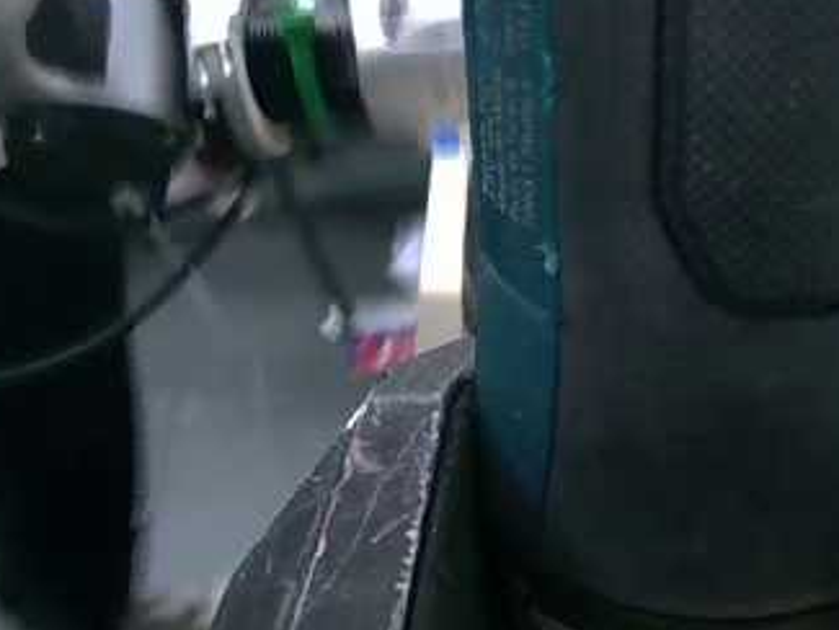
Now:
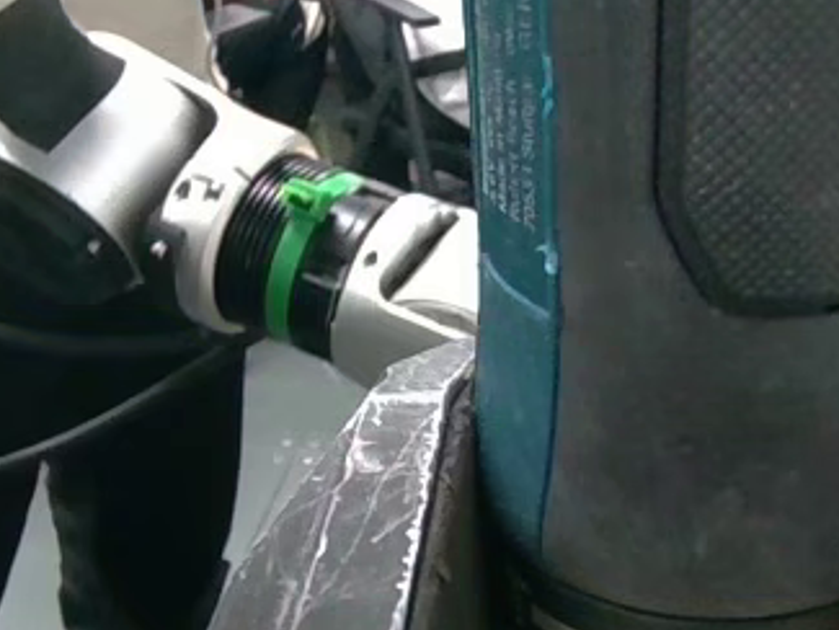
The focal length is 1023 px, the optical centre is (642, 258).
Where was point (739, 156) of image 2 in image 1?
moved
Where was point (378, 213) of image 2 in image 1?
moved
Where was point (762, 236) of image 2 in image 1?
moved
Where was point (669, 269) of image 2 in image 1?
moved
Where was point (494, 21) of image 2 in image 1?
on the gripper
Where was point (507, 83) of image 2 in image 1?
on the gripper
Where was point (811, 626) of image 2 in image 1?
on the gripper
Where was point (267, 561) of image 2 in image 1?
on the gripper
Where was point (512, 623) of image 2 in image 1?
on the gripper
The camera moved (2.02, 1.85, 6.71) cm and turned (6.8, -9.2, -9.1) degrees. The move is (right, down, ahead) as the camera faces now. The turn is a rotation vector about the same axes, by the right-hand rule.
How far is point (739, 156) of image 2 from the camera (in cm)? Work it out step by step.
Match in image 1: it moved, so can't triangulate
Depth by eye ~ 6.2 cm
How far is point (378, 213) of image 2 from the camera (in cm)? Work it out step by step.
Match in image 1: it moved, so can't triangulate
Depth by eye ~ 28.0 cm
